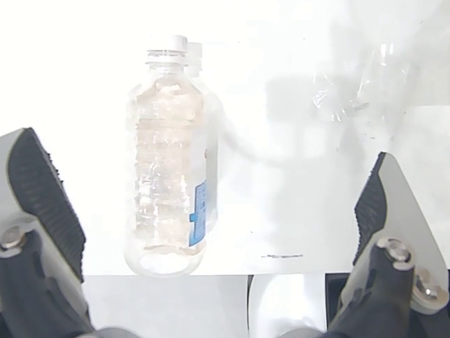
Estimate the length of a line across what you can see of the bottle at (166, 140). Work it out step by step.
Real span ≈ 17.3 cm
Opposite edges: (165, 275), (168, 37)
Span in the image = sqrt((168 - 165)^2 + (275 - 37)^2) = 238 px
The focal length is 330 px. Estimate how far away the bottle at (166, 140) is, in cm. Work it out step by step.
Depth = focal length * real span / span in the image = 330 * 17.3 / 238 = 24.0 cm
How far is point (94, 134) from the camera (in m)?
0.300
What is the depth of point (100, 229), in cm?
31.8
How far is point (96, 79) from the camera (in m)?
0.290
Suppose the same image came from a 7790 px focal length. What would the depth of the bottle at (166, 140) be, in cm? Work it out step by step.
Depth = focal length * real span / span in the image = 7790 * 17.3 / 238 = 566.2 cm
